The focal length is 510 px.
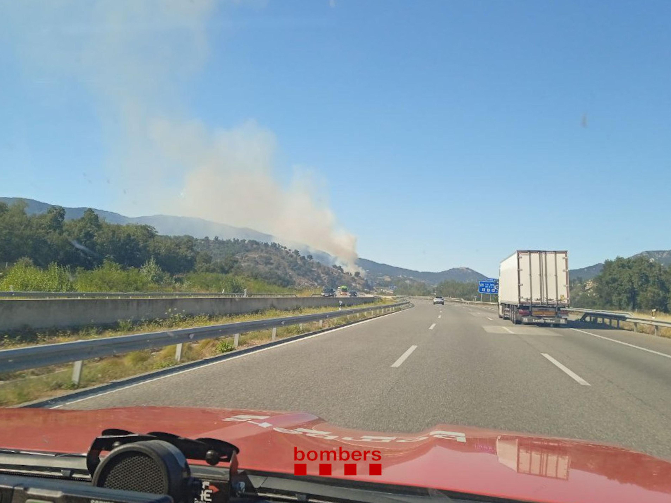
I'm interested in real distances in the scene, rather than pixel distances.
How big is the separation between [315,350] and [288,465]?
34.2ft

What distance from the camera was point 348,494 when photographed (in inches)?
95.5

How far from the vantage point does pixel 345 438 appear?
3.55m

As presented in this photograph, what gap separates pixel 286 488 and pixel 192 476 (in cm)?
47

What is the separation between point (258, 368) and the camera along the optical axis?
32.8 feet

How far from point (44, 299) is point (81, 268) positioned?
28.0 m

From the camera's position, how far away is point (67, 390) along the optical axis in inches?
301

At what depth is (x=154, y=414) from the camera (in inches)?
162

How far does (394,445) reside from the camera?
135 inches

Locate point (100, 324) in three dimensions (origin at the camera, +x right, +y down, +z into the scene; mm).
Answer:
(-7800, 2437, 16753)

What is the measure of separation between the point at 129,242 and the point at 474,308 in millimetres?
40379

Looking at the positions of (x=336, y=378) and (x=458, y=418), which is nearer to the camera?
(x=458, y=418)

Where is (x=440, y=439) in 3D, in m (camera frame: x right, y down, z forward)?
(0.74, 1.33, 3.57)

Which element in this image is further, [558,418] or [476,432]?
[558,418]

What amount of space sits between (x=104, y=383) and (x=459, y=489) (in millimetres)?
7241

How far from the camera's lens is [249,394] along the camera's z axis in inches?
292

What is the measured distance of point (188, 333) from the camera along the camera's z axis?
10.6 meters

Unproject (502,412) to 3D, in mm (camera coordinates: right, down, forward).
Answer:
(2200, 2123, 6692)

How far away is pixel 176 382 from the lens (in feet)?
27.3

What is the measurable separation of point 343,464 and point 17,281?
2922 centimetres

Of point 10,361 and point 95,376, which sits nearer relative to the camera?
point 10,361

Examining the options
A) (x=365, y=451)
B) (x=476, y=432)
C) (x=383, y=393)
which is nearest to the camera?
(x=365, y=451)

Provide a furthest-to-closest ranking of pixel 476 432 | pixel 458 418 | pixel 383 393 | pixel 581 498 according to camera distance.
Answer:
pixel 383 393, pixel 458 418, pixel 476 432, pixel 581 498
